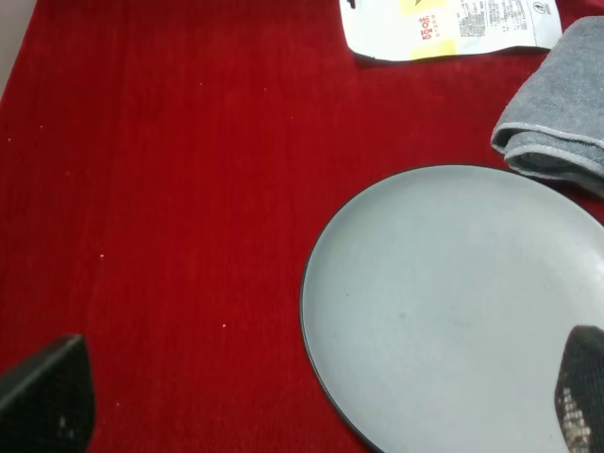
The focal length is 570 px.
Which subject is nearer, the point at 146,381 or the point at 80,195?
the point at 146,381

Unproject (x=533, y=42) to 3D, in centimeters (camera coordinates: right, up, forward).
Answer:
(20.0, 16.5, 50.9)

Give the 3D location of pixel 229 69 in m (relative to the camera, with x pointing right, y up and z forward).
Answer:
(-0.068, 0.141, 0.504)

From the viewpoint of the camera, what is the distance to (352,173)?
1.453 feet

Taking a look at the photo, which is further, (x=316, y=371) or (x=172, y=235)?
(x=172, y=235)

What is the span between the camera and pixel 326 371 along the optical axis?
0.344 m

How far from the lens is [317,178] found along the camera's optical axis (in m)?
0.440

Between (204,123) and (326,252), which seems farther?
(204,123)

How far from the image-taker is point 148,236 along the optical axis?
0.414 m

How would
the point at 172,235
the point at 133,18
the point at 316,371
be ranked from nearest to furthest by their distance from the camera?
1. the point at 316,371
2. the point at 172,235
3. the point at 133,18

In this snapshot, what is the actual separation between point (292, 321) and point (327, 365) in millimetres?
44

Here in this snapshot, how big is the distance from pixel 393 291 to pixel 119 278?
18.7cm

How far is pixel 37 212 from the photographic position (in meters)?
0.426

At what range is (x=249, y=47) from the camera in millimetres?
519

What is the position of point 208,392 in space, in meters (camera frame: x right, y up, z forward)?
(-0.061, -0.100, 0.354)

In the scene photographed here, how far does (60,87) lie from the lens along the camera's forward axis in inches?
19.47

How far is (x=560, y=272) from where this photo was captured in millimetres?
387

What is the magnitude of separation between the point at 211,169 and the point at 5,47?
23.8cm

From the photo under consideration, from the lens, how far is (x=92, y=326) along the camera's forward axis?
37.8cm

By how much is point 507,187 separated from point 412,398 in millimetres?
169

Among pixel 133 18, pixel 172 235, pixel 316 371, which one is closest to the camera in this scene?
pixel 316 371

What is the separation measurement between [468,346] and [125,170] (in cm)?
28.3

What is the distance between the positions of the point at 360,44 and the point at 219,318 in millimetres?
275
